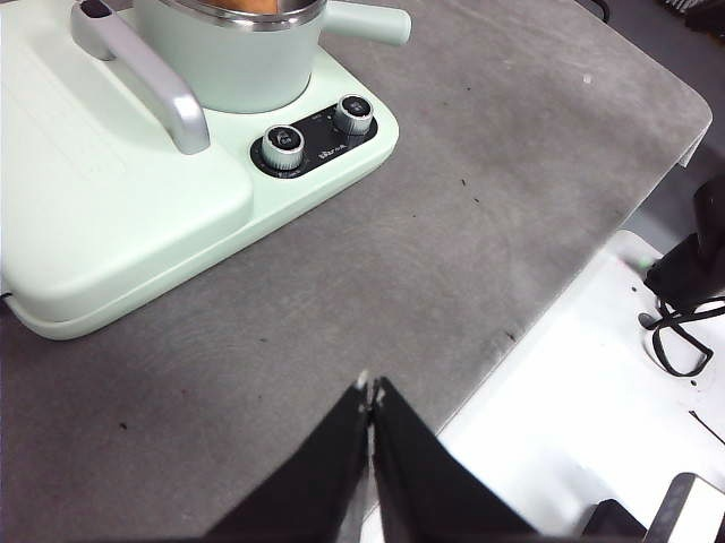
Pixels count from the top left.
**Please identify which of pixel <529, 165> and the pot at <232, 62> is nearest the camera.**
the pot at <232, 62>

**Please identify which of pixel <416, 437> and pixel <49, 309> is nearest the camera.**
pixel <416, 437>

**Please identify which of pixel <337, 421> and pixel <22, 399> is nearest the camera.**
pixel <337, 421>

